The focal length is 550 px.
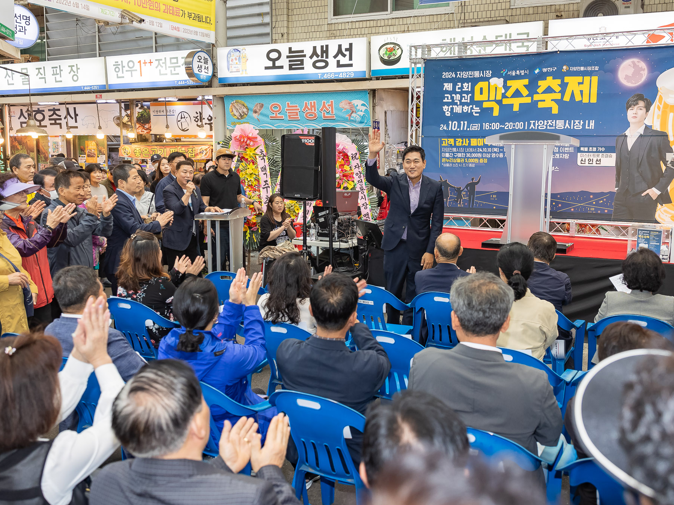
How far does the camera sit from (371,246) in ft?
22.7

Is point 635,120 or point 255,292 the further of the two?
point 635,120

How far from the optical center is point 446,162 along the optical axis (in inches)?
284

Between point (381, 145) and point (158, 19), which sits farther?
point (158, 19)

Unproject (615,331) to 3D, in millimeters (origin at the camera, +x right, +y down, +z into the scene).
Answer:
(1068, 303, 2046)

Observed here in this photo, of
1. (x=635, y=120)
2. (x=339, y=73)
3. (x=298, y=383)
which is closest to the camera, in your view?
(x=298, y=383)

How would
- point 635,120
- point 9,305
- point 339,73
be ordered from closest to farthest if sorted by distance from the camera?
1. point 9,305
2. point 635,120
3. point 339,73

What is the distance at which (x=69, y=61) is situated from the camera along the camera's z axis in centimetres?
1242

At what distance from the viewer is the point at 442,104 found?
7104mm

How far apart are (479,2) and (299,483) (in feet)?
33.0

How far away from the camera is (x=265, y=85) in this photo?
10.9m

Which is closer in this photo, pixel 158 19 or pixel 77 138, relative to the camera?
pixel 158 19

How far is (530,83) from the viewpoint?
6.64 meters

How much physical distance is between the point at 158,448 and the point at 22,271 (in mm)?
2563

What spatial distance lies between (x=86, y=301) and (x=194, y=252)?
147 inches

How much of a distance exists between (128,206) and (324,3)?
8262 millimetres

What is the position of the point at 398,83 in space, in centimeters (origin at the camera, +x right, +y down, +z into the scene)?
(107, -293, 941)

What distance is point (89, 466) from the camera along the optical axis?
1559mm

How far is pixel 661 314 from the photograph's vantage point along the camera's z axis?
3.08 metres

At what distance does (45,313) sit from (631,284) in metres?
3.83

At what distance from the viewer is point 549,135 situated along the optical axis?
5517 mm

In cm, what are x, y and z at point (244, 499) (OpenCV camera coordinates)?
(-20, 55, 127)

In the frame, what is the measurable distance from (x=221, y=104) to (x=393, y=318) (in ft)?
26.4
